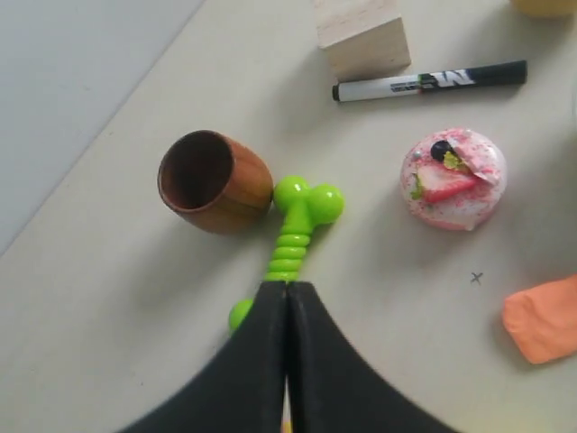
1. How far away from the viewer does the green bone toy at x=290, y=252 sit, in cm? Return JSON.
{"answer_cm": 32.4}
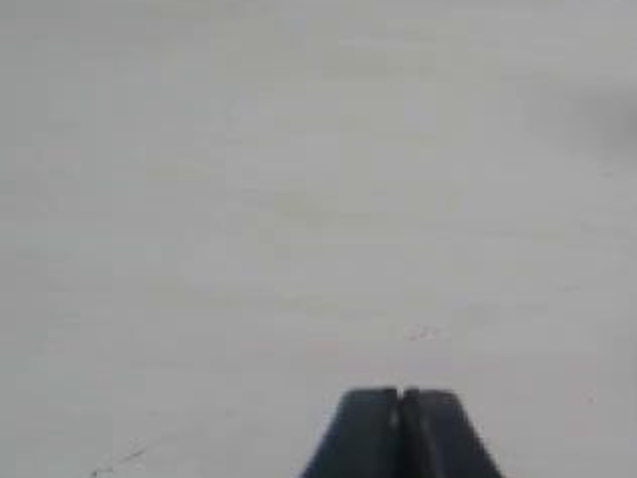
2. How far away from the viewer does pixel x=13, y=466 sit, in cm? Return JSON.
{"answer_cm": 26.6}
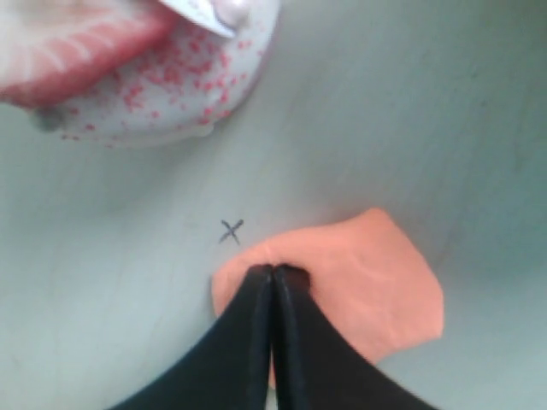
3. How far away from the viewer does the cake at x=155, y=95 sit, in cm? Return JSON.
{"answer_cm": 8.4}
